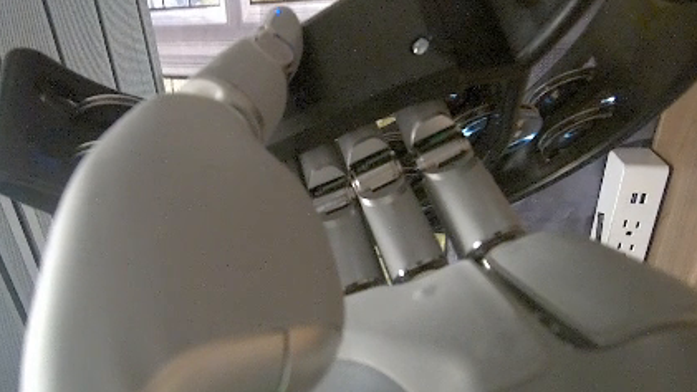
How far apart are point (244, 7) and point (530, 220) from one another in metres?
0.559

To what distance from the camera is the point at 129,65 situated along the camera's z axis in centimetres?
132.9

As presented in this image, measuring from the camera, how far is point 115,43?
1309 millimetres

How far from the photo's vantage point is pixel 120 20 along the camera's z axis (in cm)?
127.8

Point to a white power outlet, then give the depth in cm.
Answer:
[626,202], 52.2 cm

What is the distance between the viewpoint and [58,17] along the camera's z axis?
3.767ft

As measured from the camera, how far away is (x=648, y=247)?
0.530 meters

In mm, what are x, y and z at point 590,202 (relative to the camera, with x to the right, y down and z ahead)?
(351, 9, 591)

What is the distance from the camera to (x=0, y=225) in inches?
37.30

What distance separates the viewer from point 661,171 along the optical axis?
0.495 meters

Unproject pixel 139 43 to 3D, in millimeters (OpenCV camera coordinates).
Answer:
(-781, -523, 1293)

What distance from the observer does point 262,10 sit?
59.4 centimetres
